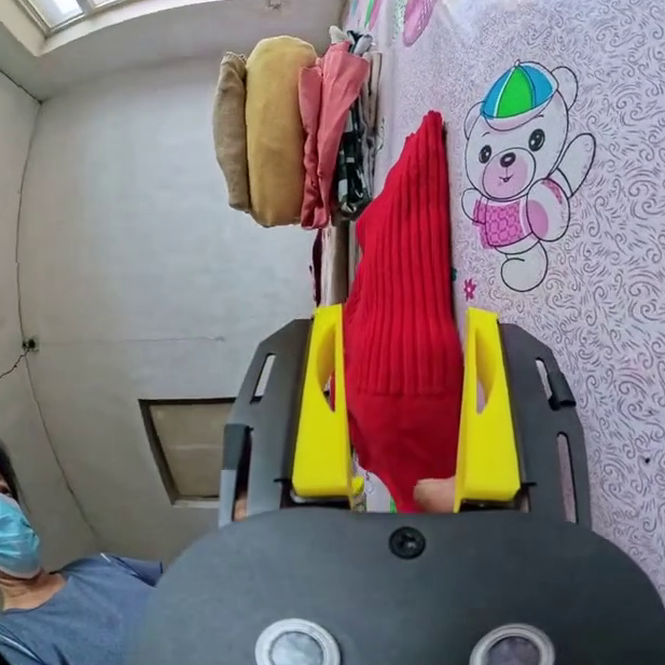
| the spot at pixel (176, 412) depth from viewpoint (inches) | 104.2 |
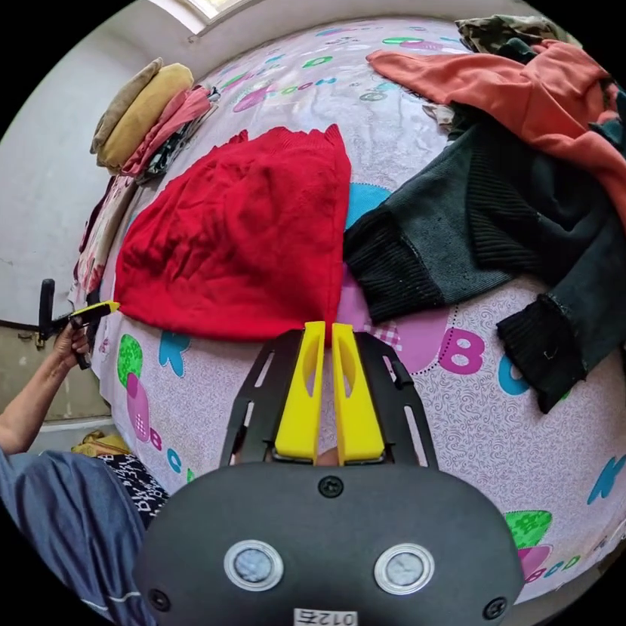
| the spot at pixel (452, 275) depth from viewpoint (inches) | 8.1 |
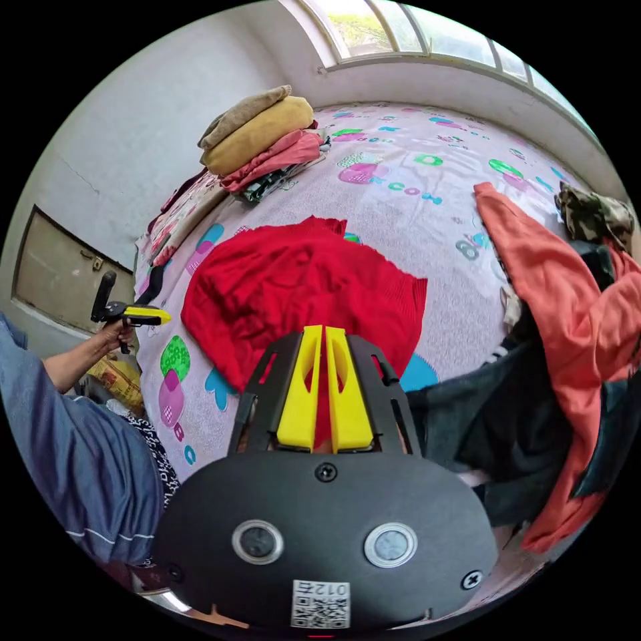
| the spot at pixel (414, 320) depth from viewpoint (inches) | 11.8 |
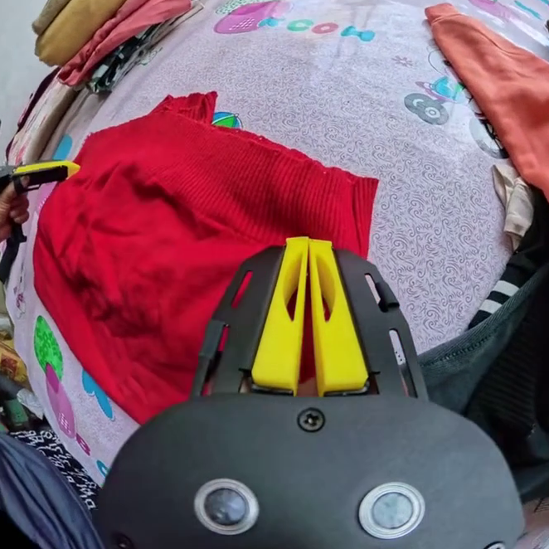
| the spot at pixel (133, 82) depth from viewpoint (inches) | 15.8 |
